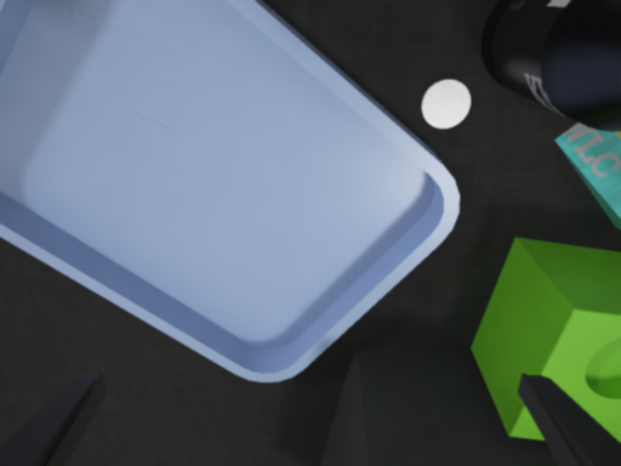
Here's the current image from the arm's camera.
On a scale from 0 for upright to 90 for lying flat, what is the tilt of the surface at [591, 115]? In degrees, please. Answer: 26
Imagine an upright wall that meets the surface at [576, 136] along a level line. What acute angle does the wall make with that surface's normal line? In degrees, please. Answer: 23
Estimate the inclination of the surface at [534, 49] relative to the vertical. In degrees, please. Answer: 0
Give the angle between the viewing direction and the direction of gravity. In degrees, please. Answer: 27
